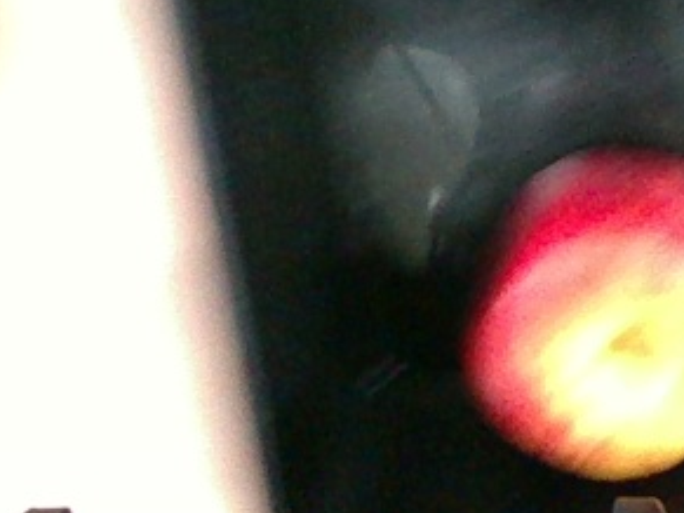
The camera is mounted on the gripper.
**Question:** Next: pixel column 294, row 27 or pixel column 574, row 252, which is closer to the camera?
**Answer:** Pixel column 574, row 252

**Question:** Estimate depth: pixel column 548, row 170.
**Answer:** About 24.8 centimetres

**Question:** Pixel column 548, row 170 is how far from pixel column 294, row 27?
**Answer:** About 7.9 centimetres

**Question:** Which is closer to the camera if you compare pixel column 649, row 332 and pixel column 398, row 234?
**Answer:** Pixel column 649, row 332

